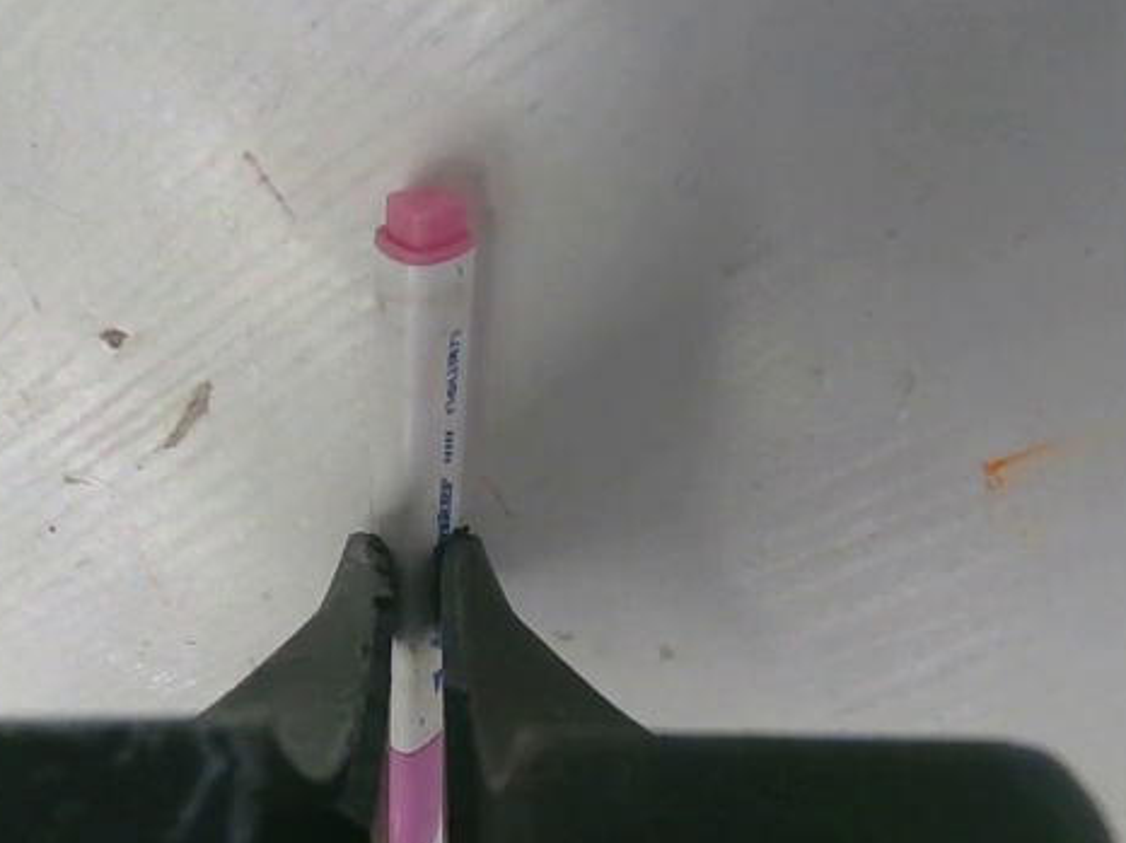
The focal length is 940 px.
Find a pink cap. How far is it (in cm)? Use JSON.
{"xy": [424, 230], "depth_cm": 11.7}
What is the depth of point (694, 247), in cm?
12.1
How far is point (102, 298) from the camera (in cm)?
14.1
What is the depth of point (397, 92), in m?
0.119
